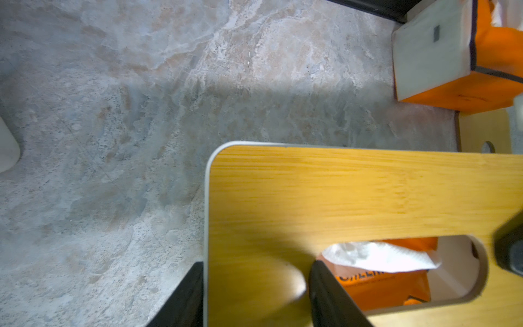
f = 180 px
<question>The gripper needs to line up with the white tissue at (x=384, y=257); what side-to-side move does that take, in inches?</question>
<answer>3.1 right</answer>
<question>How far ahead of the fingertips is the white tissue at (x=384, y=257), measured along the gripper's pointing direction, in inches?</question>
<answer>0.6</answer>
